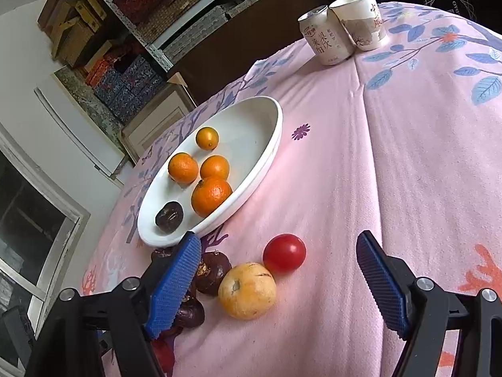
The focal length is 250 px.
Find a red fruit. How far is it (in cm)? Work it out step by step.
Pixel: (284, 252)
Edge pixels: (270, 240), (298, 268)
Apparent size = √((298 − 270)² + (268 − 240)²) = 40 px
Physical size ≈ 2.8 cm
Depth = focal length × physical size ÷ apparent size = 250 × 2.8 ÷ 40 = 17.5 cm
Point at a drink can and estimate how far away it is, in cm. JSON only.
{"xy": [323, 36], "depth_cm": 32.5}
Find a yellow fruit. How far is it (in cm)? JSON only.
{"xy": [246, 290], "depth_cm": 14.8}
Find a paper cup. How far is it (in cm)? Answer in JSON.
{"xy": [359, 18], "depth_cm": 28.4}
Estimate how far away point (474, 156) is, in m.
0.131
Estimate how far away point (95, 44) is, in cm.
113.2
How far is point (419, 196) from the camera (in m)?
0.146
